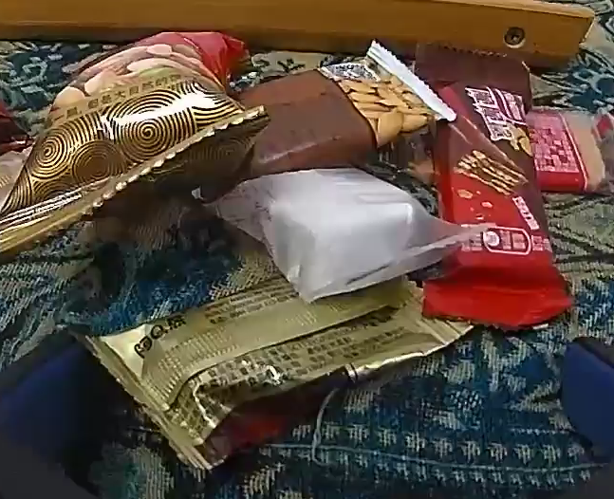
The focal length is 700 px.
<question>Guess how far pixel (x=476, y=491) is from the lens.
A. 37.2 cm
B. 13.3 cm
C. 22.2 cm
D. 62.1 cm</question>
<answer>B. 13.3 cm</answer>
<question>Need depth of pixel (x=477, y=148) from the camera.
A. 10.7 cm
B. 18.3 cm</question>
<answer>B. 18.3 cm</answer>
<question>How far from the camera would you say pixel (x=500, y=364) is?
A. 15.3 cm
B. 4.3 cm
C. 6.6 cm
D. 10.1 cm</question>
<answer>A. 15.3 cm</answer>
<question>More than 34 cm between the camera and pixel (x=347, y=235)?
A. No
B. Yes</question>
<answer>A. No</answer>
